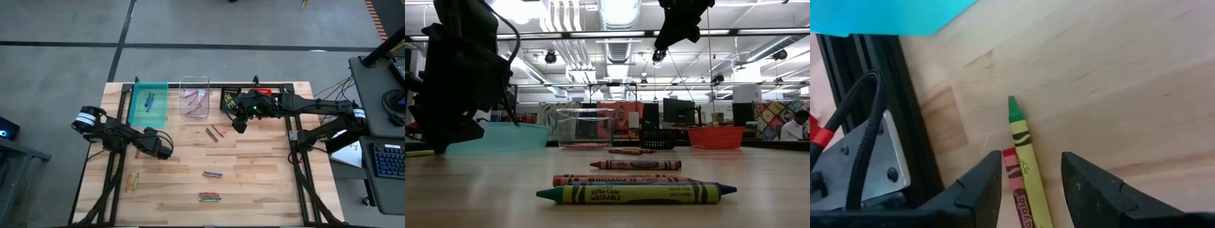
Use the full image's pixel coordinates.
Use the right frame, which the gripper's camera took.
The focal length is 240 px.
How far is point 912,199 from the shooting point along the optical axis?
14.2 cm

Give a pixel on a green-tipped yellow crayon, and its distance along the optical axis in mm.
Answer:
[1020, 139], 118 mm

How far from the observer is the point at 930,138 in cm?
16.2

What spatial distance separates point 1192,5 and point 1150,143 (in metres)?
0.051

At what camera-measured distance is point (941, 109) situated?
0.153 meters

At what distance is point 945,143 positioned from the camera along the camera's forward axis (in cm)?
15.4

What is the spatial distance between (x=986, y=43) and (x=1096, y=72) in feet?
0.199

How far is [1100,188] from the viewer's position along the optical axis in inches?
2.79

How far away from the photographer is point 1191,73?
0.085 metres

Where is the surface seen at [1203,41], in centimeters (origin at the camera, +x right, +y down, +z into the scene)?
(6.6, -2.5, 8.2)

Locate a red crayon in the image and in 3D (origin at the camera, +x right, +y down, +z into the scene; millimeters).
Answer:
(1010,168), at (-1, 28, 122)

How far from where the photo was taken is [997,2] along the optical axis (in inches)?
4.86

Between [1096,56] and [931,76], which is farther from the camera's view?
[931,76]

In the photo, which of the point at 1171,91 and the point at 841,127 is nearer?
the point at 1171,91

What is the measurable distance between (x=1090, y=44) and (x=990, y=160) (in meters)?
0.064

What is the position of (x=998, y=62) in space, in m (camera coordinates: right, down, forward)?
(-0.007, -0.027, 0.127)

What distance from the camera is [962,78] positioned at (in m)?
0.141

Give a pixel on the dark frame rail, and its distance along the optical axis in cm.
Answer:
(913, 155), 14.8 cm

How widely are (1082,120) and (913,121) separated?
0.108 metres
